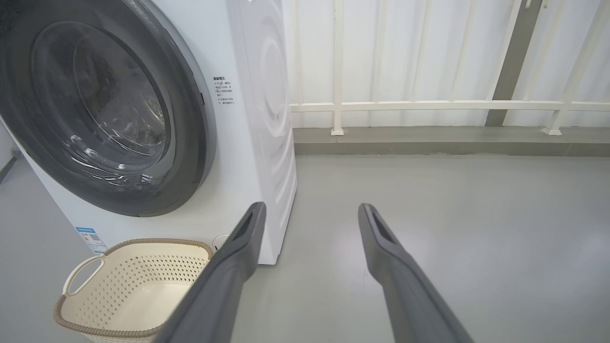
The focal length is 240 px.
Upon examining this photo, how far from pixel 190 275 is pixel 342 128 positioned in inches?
38.81

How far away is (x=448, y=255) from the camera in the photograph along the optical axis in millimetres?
614

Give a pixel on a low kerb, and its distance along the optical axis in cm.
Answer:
[428, 140], 112.7 cm

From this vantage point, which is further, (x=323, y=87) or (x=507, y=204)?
(x=323, y=87)

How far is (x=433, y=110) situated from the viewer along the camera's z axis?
1.194 m

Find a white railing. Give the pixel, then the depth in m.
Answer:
(428, 105), 1.098 m

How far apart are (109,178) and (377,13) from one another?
1.128m

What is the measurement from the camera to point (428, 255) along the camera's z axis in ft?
2.029

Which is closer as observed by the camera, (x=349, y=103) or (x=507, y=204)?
(x=507, y=204)

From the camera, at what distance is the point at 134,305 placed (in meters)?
0.547

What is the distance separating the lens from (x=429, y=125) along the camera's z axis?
1.233 meters

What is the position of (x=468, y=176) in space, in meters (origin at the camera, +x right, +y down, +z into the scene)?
(0.677, 0.026, 0.954)

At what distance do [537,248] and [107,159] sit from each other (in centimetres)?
109.6

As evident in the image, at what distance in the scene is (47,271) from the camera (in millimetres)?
653

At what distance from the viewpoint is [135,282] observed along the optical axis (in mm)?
568

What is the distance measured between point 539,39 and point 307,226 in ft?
4.092

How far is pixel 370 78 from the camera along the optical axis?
1.119 metres

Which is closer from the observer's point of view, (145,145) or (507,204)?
(145,145)

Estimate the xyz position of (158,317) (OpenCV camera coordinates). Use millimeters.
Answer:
(-330, 337, 517)
